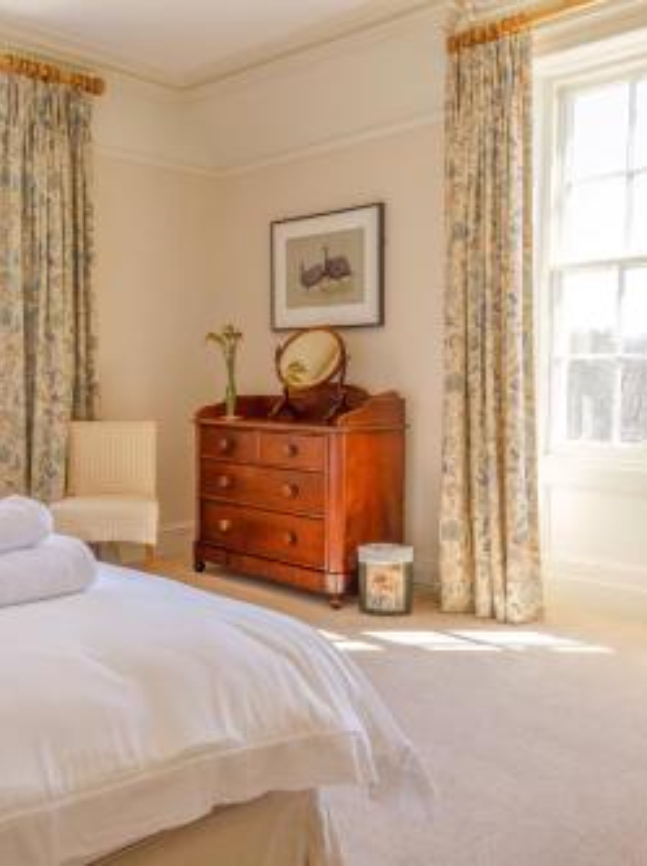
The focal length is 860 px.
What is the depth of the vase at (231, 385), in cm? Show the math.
Edge pixels: (230, 358), (230, 419)
Actual size ≈ 33.9 cm
Size in the image = 419 − 358 = 61 px
Distance = focal length × actual size ÷ size in the image = 860 × 33.9 ÷ 61 = 477.9 cm
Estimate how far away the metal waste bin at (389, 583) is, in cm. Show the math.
Edge pixels: (385, 543), (385, 614)
Actual size ≈ 33.1 cm
Size in the image = 614 − 543 = 71 px
Distance = focal length × actual size ÷ size in the image = 860 × 33.1 ÷ 71 = 400.9 cm
